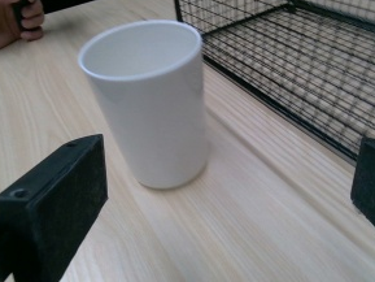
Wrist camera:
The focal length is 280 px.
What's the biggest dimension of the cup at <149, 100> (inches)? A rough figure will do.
5
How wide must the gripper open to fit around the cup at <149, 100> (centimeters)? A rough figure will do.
6
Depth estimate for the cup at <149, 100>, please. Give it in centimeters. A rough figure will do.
15
